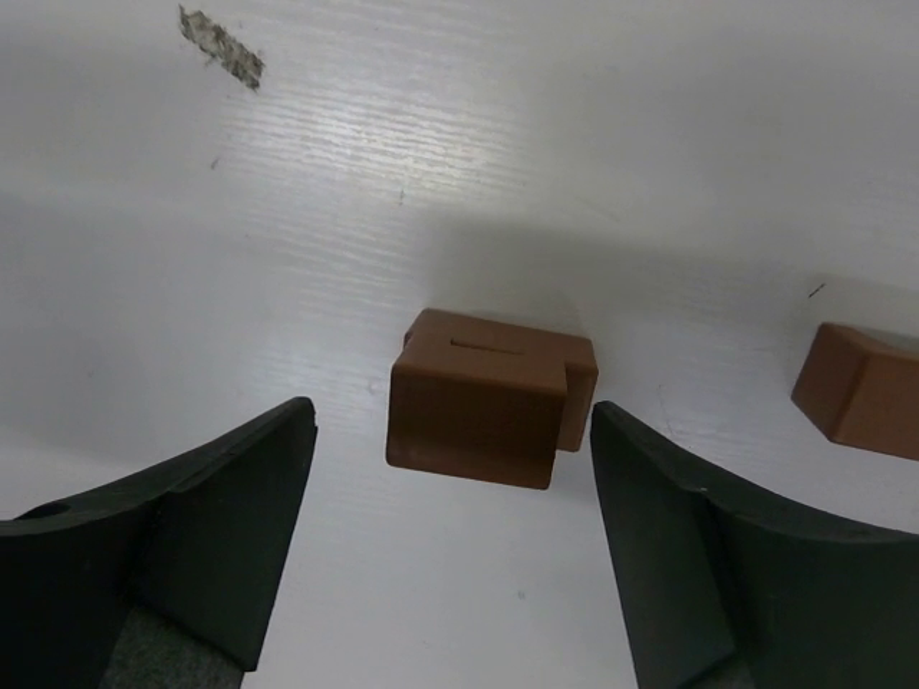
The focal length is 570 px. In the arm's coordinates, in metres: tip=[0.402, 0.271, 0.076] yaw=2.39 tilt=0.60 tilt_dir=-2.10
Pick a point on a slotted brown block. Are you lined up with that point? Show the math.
Slotted brown block: at (490, 395)
Going straight down, the gripper lands at: (450, 412)
Error right in the image ≈ 0.011 m
Error up in the image ≈ 0.007 m
Image right, in the arm's axes = (cos(yaw), sin(yaw)) = (cos(2.39), sin(2.39)) = (-0.731, 0.683)
Image up, in the arm's axes = (-sin(yaw), cos(yaw)) = (-0.683, -0.731)
Move = error right × image right + error up × image up = 0.011 × (-0.731, 0.683) + 0.007 × (-0.683, -0.731) = (-0.013, 0.002) m
New position = tip + move = (0.402, 0.271) + (-0.013, 0.002) = (0.389, 0.273) m
Distance to move = √((-0.013)² + 0.002²) = 0.013 m
Lined up (within 0.02 m)? 0.013 < 0.02, so yes
